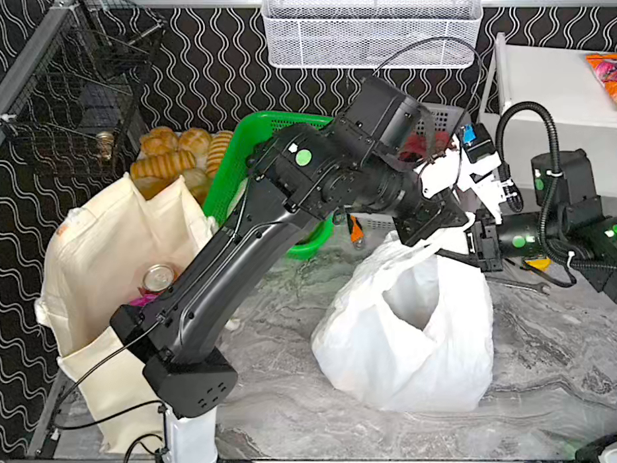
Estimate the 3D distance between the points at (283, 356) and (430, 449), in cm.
29.6
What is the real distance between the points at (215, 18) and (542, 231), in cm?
78.0
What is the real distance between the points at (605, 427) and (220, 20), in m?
1.035
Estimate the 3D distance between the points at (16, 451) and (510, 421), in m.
0.818
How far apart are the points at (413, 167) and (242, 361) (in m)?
0.525
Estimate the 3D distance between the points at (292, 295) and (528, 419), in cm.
47.3
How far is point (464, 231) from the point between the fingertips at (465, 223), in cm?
2.1
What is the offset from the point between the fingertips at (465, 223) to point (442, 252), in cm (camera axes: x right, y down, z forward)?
-2.0, 4.2, 5.4
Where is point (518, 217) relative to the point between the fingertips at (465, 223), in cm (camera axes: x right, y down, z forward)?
7.1, -0.8, 1.6
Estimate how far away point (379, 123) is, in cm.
47.1
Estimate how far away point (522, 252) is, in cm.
63.2
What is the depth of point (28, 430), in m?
0.838
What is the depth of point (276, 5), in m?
0.937
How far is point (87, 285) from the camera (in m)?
0.791
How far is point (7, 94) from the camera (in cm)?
74.8
